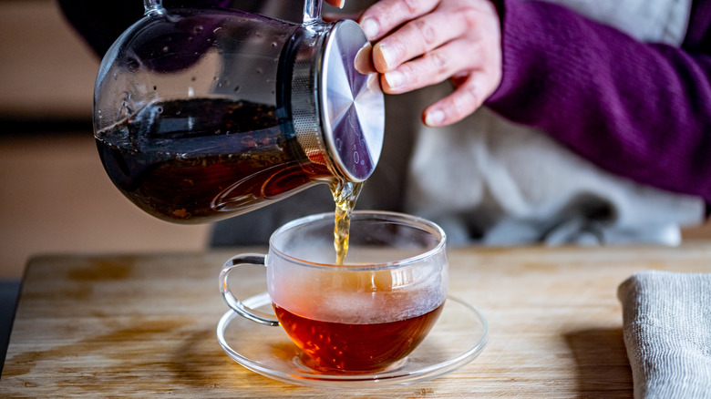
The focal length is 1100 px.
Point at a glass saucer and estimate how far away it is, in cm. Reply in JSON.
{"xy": [416, 367], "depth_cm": 59.3}
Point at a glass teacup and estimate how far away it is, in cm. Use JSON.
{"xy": [353, 290], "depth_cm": 56.3}
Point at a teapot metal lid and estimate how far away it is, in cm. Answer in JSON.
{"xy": [338, 98], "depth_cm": 54.1}
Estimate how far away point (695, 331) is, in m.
0.593
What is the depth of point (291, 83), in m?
0.532
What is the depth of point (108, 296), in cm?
70.7
